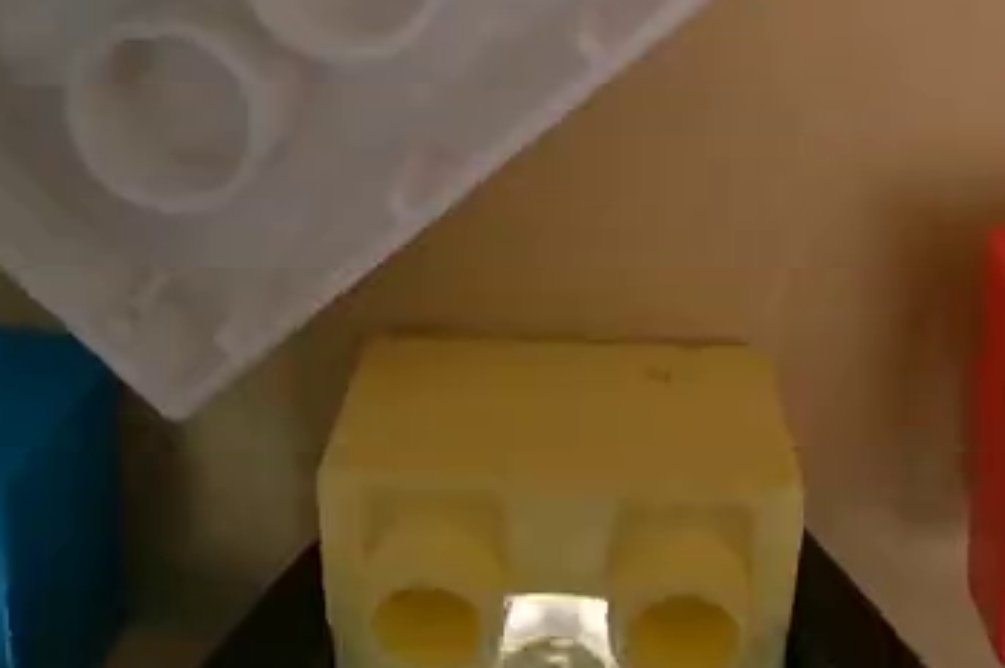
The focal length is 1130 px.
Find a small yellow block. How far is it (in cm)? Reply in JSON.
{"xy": [562, 522], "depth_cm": 7.3}
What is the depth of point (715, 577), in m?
0.07
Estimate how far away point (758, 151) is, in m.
0.09
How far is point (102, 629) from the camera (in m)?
0.10
